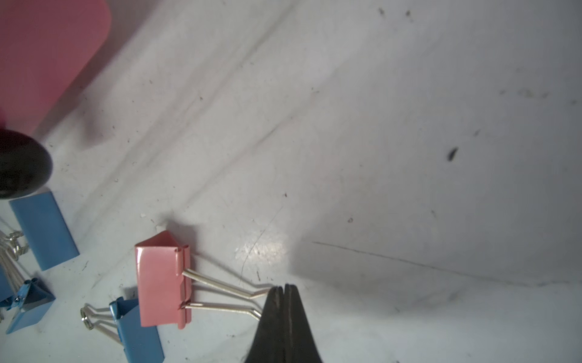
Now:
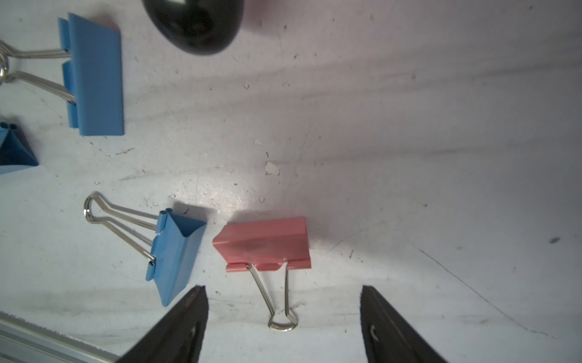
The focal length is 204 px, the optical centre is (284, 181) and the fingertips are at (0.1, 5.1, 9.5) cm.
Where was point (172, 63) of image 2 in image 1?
[78, 192]
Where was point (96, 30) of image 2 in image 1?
[31, 199]
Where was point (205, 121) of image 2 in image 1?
[110, 218]
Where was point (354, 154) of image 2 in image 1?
[203, 185]
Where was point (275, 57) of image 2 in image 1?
[119, 149]
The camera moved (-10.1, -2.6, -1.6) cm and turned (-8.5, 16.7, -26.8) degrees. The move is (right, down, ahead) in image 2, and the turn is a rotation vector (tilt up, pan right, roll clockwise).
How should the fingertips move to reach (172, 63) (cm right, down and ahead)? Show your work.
Same point in image 1: (78, 192)
Lens distortion: small
Without the rotation = (78, 192) rotated by (8.5, -16.7, 26.8) degrees = (-76, -6)
Shift in x = -76 - 172 = -248 px
Pixels from centre = -76 - 284 = -360 px
Depth = (focal length × move right - pixels from centre × move ahead) / shift = (204 × (-10.1) - (-360) × (-1.6)) / (-248) = (-2060.4 - 576) / (-248) = -2636.4 / (-248) = 10.6 cm
Right of the camera ≈ -5.8 cm
Down from the camera ≈ -5.7 cm
Offset = (right, down, depth) - fingertips = (-5.8, -5.7, 10.6) - (0.1, 5.1, 9.5) = (-5.9, -10.8, 1.1) cm
Between the fingers? no
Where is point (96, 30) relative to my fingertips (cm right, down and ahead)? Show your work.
Same point in image 1: (31, 199)
Lens distortion: small
Without the rotation = (31, 199) rotated by (8.5, -16.7, 26.8) degrees = (-195, -52)
Shift in x = -195 - 96 = -291 px
Pixels from centre = -195 - 284 = -479 px
Depth = (focal length × move right - pixels from centre × move ahead) / shift = (204 × (-10.1) - (-479) × (-1.6)) / (-291) = (-2060.4 - 766.4) / (-291) = -2826.8 / (-291) = 9.7 cm
Right of the camera ≈ -9.0 cm
Down from the camera ≈ -6.8 cm
Offset = (right, down, depth) - fingertips = (-9.0, -6.8, 9.7) - (0.1, 5.1, 9.5) = (-9.1, -11.9, 0.2) cm
Between the fingers? no
